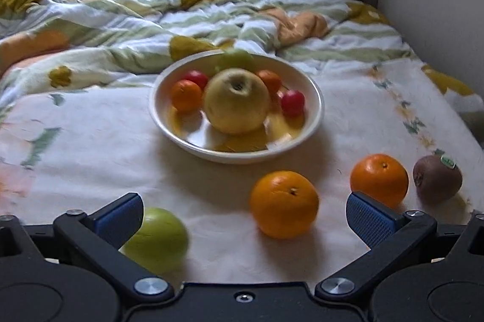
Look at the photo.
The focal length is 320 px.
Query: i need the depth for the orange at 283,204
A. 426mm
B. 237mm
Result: B
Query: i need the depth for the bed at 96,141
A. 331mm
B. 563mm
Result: A
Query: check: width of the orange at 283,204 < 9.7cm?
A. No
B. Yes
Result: B
